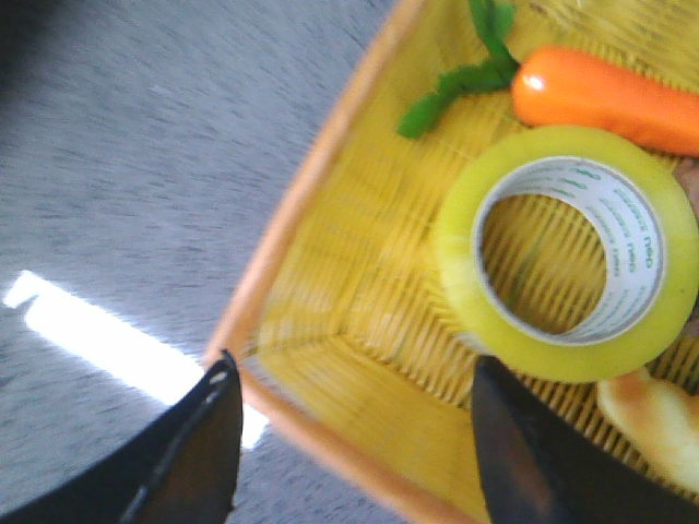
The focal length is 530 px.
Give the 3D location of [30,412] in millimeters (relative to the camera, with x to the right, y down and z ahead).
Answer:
(-168, 84, 280)

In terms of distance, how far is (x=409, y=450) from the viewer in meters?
0.22

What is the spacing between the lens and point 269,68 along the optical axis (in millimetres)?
315

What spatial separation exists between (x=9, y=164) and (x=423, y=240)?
241 millimetres

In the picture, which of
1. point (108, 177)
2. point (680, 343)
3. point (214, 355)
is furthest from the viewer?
point (108, 177)

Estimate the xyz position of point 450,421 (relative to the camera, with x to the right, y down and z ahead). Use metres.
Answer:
(0.045, 0.080, 0.251)

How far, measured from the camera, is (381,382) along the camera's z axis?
25.5 cm

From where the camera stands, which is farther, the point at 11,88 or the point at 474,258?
the point at 11,88

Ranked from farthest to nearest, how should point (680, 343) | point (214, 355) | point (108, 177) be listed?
1. point (108, 177)
2. point (680, 343)
3. point (214, 355)

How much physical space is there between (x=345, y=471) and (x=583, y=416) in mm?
126

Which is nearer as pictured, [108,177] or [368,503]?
[368,503]

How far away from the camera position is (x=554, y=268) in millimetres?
280

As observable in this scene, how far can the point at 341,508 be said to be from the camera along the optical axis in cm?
26.7

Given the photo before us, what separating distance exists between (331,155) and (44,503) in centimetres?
19.4

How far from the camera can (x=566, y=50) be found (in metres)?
0.27

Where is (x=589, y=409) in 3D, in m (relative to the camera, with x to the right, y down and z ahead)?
(0.113, 0.076, 0.258)

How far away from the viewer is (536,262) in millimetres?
281

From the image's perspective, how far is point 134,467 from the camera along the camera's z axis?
0.07m

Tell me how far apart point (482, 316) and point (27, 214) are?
0.26 m

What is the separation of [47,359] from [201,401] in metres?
0.24

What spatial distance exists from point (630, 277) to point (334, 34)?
0.690 ft

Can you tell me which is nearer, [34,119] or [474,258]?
[474,258]

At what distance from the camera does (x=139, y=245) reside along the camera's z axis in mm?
294
